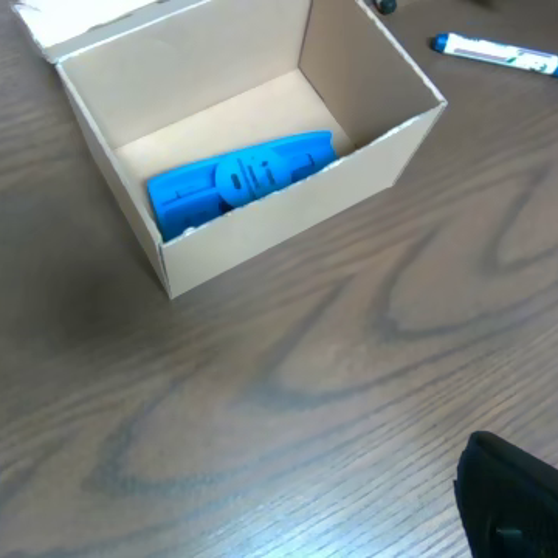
Would pushing the blue eraser at pixel (x=196, y=192) to the left, as seen from the camera, move it toward the lid at pixel (x=68, y=24)? yes
Ignoring the half of the frame that the lid at pixel (x=68, y=24) is missing from, which half remains to look at, right or left? left
